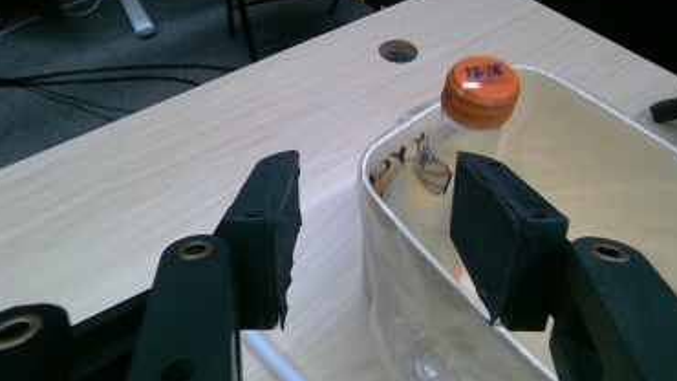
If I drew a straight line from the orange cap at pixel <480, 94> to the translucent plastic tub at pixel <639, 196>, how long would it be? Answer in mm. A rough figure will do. 166 millimeters
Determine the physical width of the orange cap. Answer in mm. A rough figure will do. 29 millimeters
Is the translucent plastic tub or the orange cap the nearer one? the orange cap
